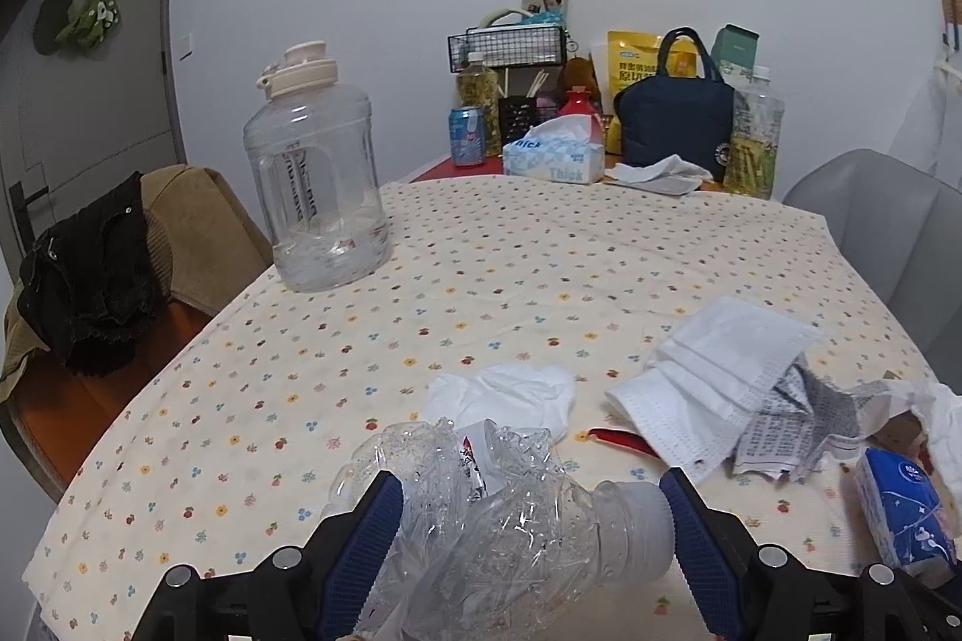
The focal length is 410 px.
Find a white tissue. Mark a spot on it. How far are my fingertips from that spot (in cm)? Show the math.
Where the fingertips would meet: pixel (526, 475), depth: about 13.1 cm
White tissue: pixel (514, 393), depth: about 20.7 cm
Forward = object depth - fingertip depth = 20.7 - 13.1 = 7.6 cm
Right of the fingertips: about -0.6 cm
Down from the fingertips: about -2.1 cm
Total distance = sqrt(forward^2 + right^2 + down^2) = sqrt(7.6^2 + (-0.6)^2 + (-2.1)^2) = 7.9 cm
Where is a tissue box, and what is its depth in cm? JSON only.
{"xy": [563, 159], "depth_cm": 53.7}
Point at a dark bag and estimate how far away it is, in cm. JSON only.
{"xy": [668, 114], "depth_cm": 58.0}
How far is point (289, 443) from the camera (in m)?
0.202
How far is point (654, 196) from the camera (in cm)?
52.0
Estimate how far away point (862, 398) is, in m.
0.185
